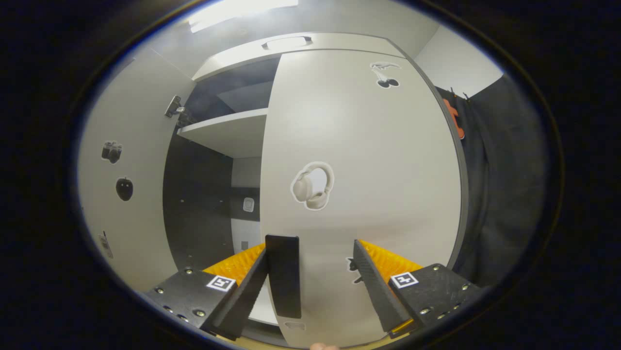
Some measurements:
- Work out how far the white shelf at (227, 129) is from the camera's viewpoint. Roughly is fine.
- 268 millimeters, roughly.
- Say which is nearer to the lens: the spot at pixel (291, 204) or the spot at pixel (245, 133).
- The spot at pixel (291, 204), I think.
- What's the extra depth of the spot at pixel (308, 62) beyond the spot at pixel (302, 171)? Roughly is fine.
- Close to 28 millimeters.
